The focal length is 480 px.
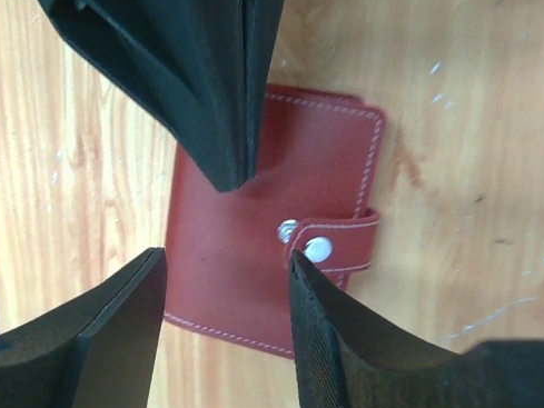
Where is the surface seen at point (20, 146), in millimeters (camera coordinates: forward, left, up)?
(224, 122, 28)

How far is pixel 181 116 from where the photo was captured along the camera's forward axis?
0.480 ft

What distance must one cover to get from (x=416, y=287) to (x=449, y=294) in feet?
0.04

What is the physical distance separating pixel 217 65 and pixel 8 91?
15.1 cm

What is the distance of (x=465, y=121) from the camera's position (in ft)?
0.59

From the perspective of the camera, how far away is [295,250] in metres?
0.17

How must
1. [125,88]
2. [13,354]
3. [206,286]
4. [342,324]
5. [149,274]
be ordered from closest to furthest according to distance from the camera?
[13,354], [342,324], [149,274], [125,88], [206,286]

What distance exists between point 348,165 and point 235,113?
0.06m

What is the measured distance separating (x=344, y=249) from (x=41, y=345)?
124 mm

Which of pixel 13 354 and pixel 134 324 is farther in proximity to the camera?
pixel 134 324

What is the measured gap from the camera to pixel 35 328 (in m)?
0.08

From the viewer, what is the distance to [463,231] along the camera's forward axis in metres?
0.19

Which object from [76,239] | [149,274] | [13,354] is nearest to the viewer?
[13,354]

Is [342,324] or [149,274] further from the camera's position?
[149,274]

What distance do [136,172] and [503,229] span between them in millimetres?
153

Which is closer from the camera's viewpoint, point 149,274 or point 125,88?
point 149,274

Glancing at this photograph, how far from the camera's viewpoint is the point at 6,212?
0.23 metres

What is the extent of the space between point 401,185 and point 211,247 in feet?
0.26

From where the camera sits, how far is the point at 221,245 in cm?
19.0

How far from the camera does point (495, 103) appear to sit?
0.577 ft

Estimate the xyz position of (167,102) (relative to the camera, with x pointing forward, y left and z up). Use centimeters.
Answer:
(14.8, 3.3, 3.2)

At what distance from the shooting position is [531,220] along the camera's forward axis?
181 mm

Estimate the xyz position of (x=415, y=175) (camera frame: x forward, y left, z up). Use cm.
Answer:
(18.7, -5.5, 1.1)
